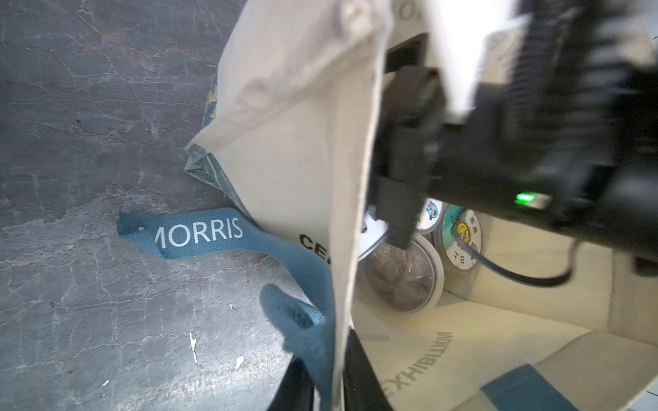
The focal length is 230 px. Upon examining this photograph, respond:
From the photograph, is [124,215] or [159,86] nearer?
[124,215]

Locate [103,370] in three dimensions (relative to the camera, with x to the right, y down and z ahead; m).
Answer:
(-0.174, 0.119, 0.179)

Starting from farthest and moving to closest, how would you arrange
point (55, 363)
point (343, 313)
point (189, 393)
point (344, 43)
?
point (189, 393) → point (55, 363) → point (343, 313) → point (344, 43)

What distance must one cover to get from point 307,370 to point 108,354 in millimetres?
210

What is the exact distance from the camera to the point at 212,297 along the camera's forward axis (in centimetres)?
21.9

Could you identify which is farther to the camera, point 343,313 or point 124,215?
point 124,215

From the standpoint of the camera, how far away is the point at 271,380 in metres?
0.236

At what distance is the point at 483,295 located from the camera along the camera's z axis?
257 millimetres

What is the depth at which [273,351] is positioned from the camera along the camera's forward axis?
0.787 ft

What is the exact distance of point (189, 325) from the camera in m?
0.208

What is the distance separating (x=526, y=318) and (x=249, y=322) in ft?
0.929

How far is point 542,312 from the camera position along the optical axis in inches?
9.05

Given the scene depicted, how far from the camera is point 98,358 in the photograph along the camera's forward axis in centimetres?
17.8

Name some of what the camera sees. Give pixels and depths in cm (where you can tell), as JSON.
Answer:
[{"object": "sunflower jar", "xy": [461, 235], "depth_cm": 25.8}, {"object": "blue strap", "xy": [199, 233], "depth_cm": 21.1}, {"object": "clear-lid jar", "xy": [402, 277]}]

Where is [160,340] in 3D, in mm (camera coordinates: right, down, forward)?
(-143, 107, 197)

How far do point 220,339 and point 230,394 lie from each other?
4.9cm

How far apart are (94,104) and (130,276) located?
5.43 inches

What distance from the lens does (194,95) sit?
230 mm
